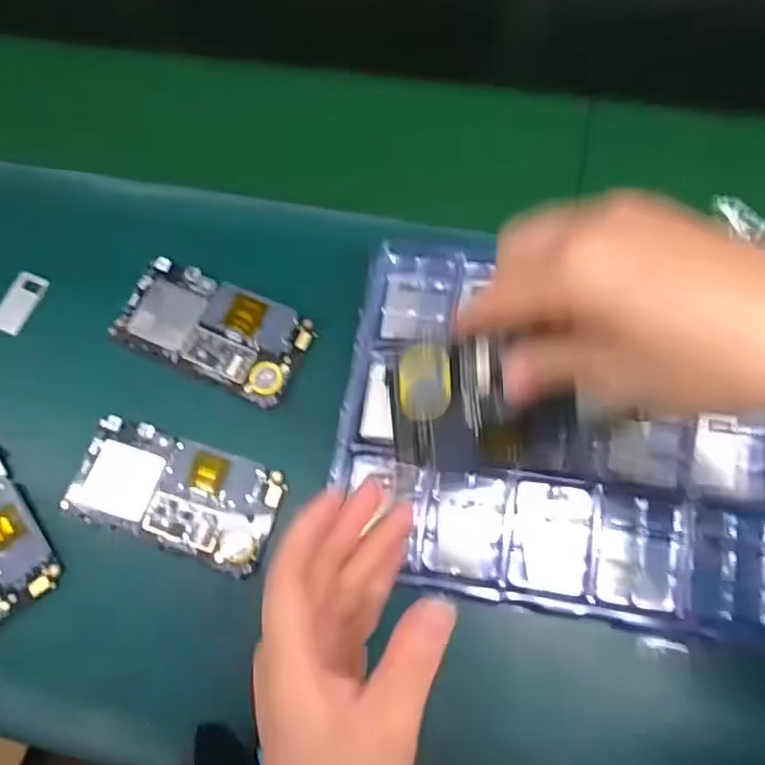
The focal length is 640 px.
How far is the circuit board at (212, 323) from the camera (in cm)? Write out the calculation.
Edge pixels: (131, 292), (296, 367)
True size ≈ 11.8 cm
Apparent size = √((296 − 131)² + (367 − 292)²) = 181 px
Depth = focal length × true size / apparent size = 640 × 11.8 / 181 = 41.7 cm
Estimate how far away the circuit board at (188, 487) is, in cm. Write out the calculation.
Edge pixels: (84, 456), (273, 528)
True size ≈ 12.2 cm
Apparent size = √((273 − 84)² + (528 − 456)²) = 202 px
Depth = focal length × true size / apparent size = 640 × 12.2 / 202 = 38.7 cm
